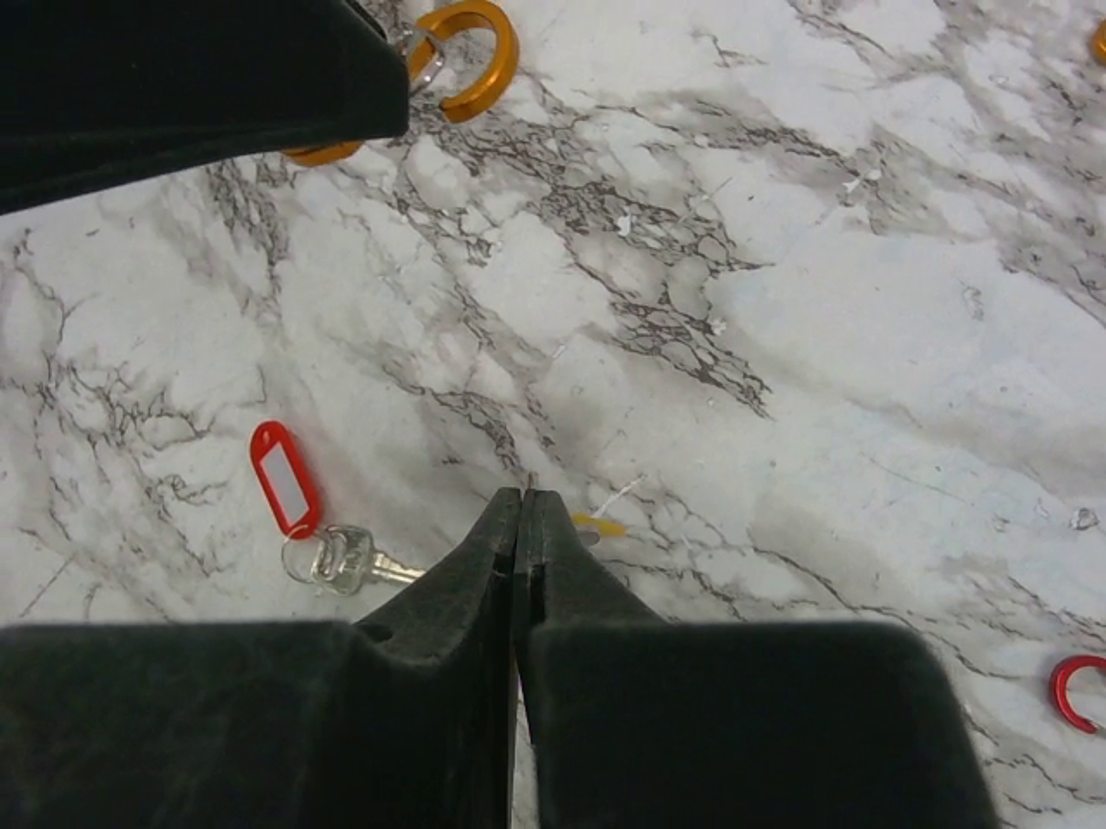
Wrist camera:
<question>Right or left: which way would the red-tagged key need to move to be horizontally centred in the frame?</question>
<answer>right</answer>
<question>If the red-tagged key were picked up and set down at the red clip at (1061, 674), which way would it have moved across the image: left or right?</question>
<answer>right</answer>
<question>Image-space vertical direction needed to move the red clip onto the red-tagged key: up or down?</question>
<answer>up</answer>
